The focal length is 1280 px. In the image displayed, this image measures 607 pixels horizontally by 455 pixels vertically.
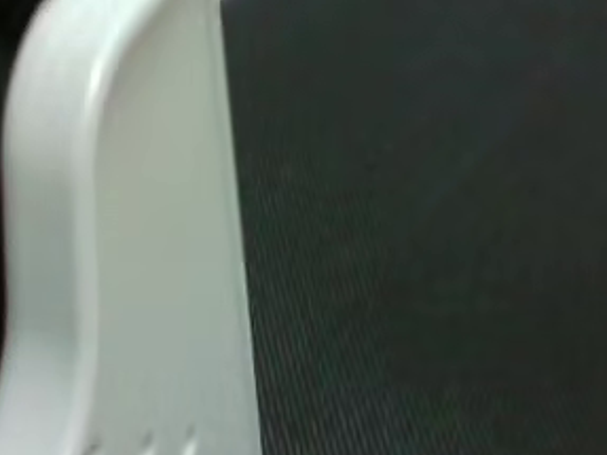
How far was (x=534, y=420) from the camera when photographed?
0.303 meters

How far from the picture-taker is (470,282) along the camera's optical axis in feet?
1.121

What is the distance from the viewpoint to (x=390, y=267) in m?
0.348

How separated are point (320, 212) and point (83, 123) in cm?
26.1

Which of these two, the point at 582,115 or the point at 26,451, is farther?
the point at 582,115

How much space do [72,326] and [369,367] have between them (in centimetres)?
21.2

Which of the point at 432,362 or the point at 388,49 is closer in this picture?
the point at 432,362

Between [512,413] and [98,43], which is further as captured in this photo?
[512,413]

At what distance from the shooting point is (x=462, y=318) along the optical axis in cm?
33.1

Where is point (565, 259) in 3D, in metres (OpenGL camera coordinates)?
(0.069, -0.008, -0.345)

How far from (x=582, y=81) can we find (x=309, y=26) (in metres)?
0.094

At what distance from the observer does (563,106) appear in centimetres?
39.7

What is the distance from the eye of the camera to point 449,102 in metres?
0.403

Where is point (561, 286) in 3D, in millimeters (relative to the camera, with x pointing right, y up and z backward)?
(67, -15, -338)

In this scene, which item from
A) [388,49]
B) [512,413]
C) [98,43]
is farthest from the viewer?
[388,49]

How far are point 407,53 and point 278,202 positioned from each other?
0.084 m

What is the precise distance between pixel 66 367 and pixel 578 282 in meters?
0.243

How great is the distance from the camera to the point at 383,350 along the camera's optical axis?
32.4 centimetres

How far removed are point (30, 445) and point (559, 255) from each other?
0.253 m

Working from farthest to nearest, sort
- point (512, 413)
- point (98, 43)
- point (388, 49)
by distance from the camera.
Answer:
point (388, 49)
point (512, 413)
point (98, 43)

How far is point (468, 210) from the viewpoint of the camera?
0.363 meters

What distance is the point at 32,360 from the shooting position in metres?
0.114

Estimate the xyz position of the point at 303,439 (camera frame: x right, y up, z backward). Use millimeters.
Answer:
(0, -50, -303)
